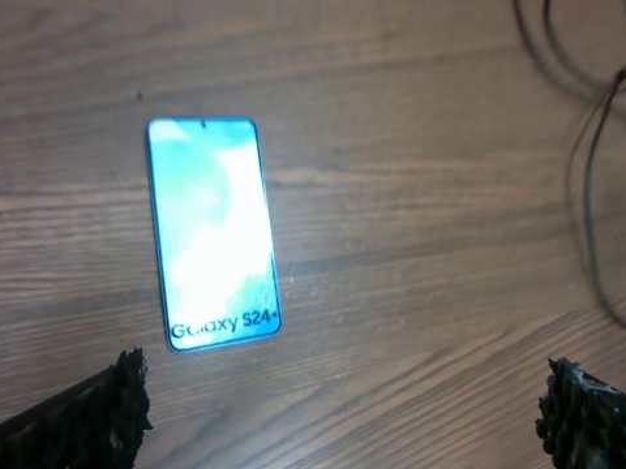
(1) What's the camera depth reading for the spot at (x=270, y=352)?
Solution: In camera coordinates, the spot at (x=270, y=352) has a depth of 305 millimetres.
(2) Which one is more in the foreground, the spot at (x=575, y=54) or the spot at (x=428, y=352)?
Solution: Of the spot at (x=575, y=54) and the spot at (x=428, y=352), the shallower in depth is the spot at (x=428, y=352).
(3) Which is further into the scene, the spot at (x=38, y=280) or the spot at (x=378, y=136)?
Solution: Of the spot at (x=38, y=280) and the spot at (x=378, y=136), the one farther from the camera is the spot at (x=378, y=136).
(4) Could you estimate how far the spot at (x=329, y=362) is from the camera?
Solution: Seen from the camera, the spot at (x=329, y=362) lies at a depth of 317 millimetres.
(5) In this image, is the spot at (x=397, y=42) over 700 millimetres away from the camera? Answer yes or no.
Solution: No
